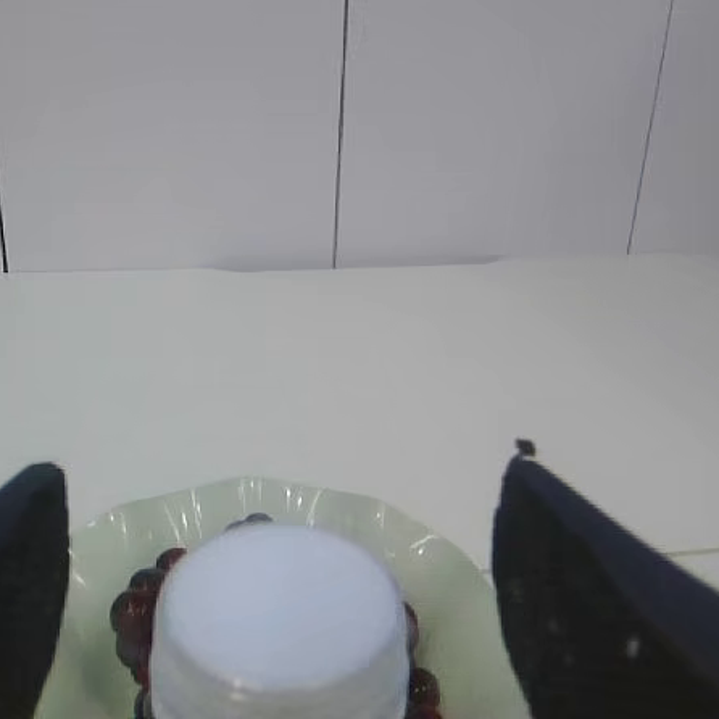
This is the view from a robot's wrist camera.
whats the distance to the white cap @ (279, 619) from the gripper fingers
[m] 0.015 m.
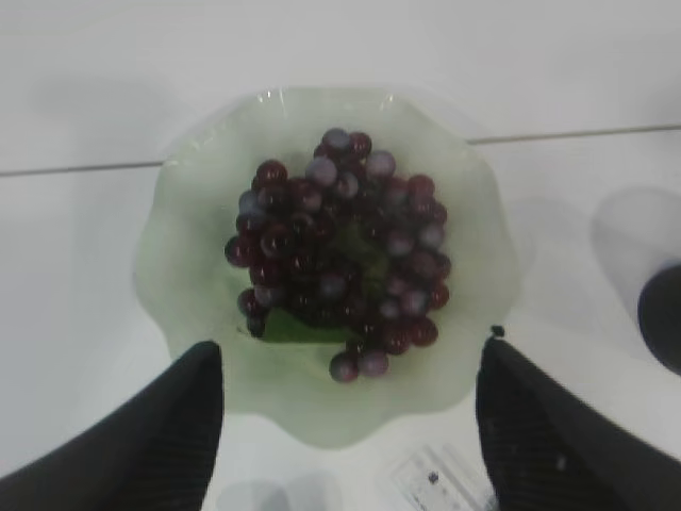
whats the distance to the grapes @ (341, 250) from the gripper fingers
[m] 0.197 m.
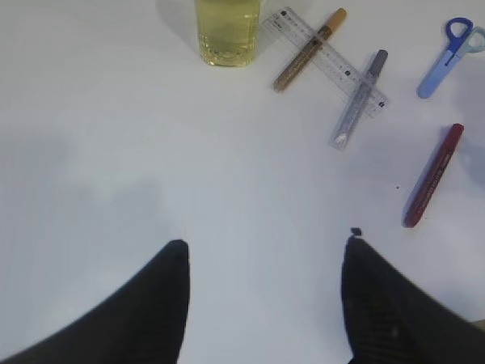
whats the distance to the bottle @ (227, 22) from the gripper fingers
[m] 0.296 m.
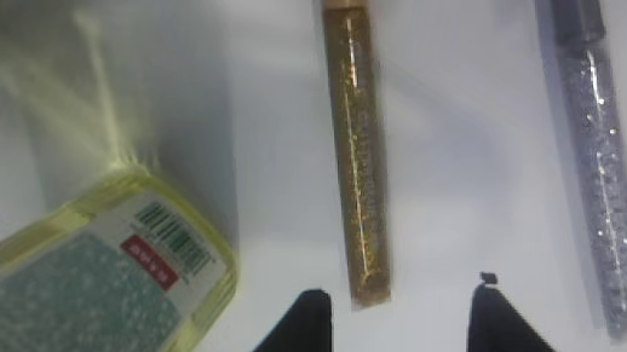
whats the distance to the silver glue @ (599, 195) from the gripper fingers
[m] 0.091 m.
